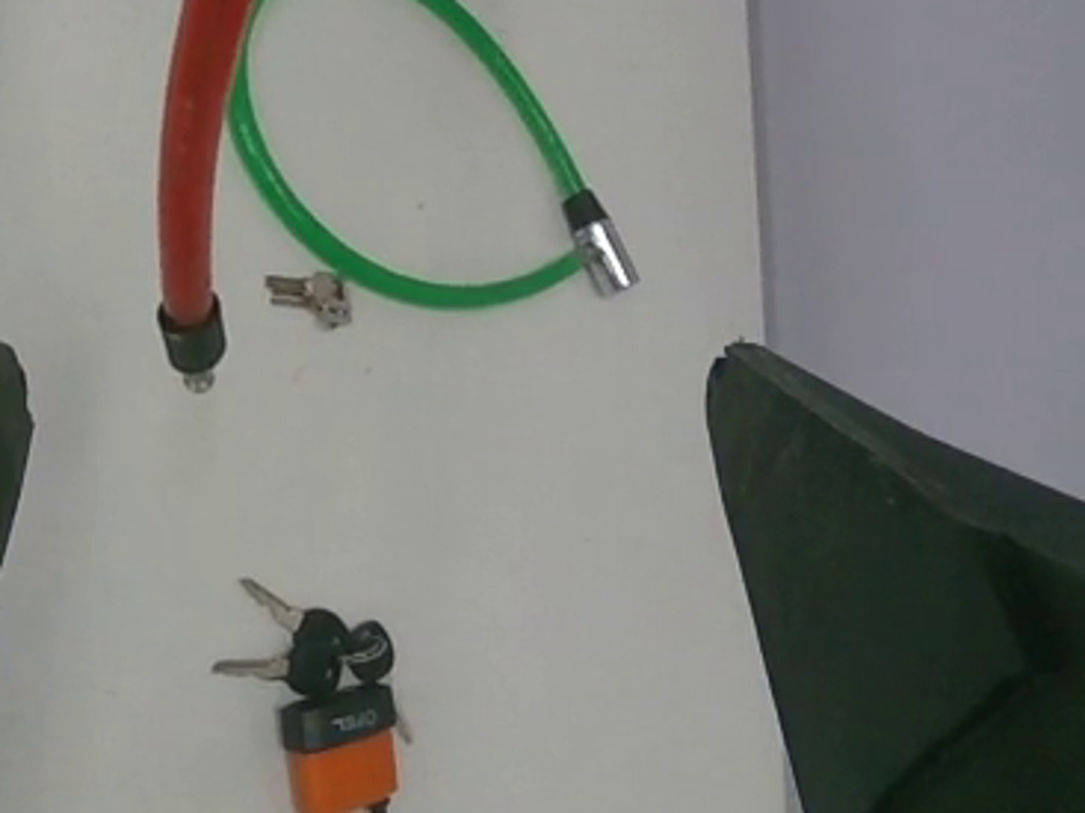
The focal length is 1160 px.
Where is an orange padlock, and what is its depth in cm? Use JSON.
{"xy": [341, 758], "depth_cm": 44.2}
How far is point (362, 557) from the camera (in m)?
0.500
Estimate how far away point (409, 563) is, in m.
0.513
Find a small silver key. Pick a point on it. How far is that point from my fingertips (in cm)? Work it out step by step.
Where the fingertips would meet: pixel (371, 372), depth ≈ 14.9 cm
Small silver key: pixel (314, 294), depth ≈ 52.5 cm
Ahead = object depth − fingertip depth = 52.5 − 14.9 = 37.6 cm
Right of the fingertips ≈ -2.9 cm
Down from the fingertips ≈ 0.9 cm
Straight-line distance = √(ahead² + right² + down²) = √(37.6² + (-2.9)² + 0.9²) = 37.7 cm
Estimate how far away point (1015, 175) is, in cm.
64.2
